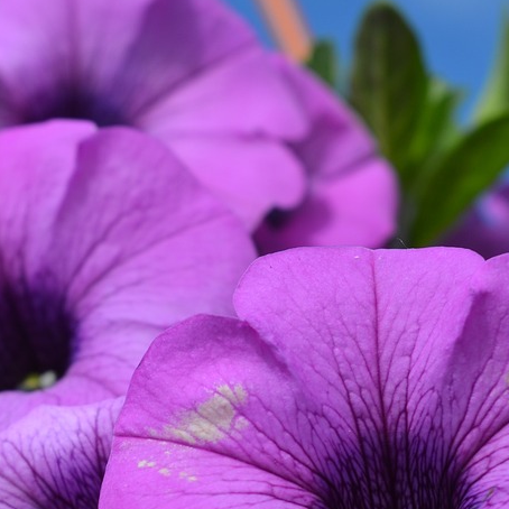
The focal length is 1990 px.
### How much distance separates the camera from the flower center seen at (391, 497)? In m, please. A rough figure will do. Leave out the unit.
0.23

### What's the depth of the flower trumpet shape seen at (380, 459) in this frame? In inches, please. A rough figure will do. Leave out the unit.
9

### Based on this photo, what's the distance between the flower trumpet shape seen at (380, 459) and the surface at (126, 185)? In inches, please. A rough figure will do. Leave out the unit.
3

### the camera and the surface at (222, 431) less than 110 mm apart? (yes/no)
No.

